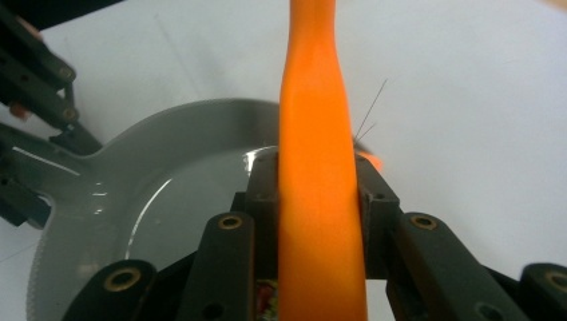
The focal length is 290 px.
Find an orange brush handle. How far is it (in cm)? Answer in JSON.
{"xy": [321, 260], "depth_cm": 7.5}
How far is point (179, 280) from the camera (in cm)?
6.7
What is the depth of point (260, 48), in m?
0.26
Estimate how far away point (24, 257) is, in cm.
18.3
